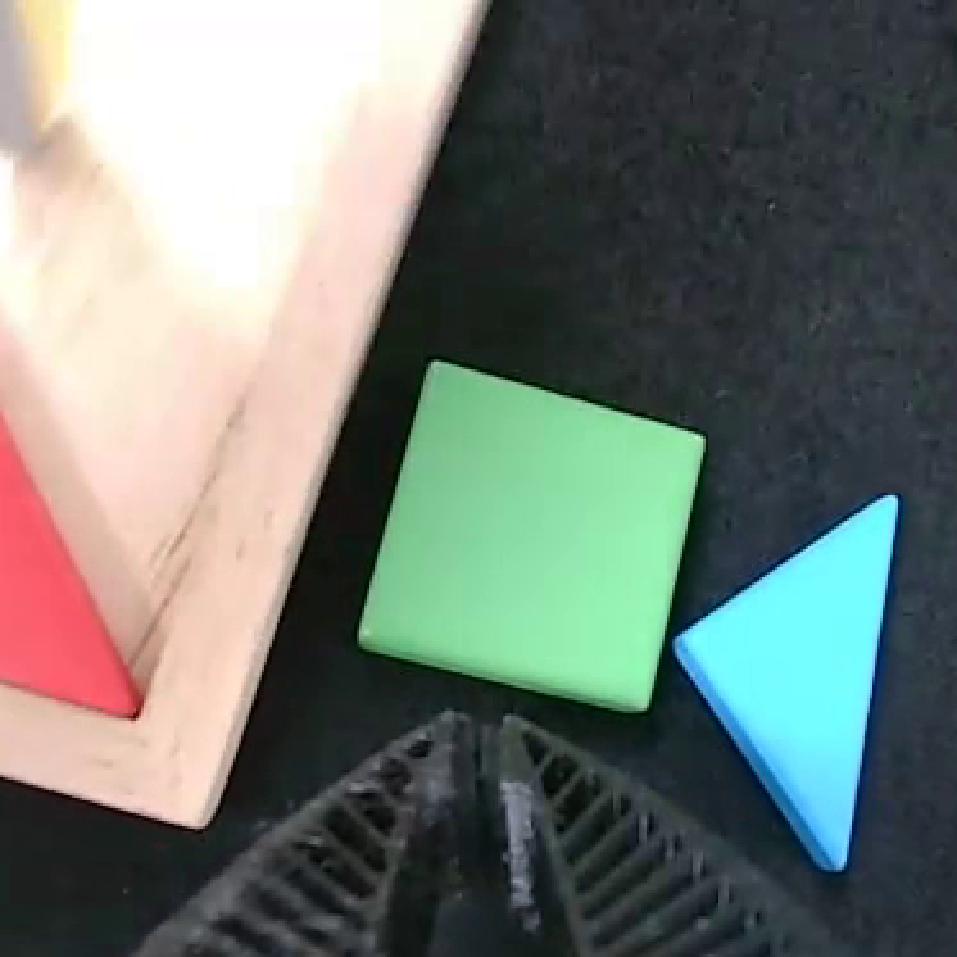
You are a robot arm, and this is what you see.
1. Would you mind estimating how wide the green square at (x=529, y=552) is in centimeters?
Just about 3.6 cm.
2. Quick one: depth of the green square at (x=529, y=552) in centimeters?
14.4 cm or so.
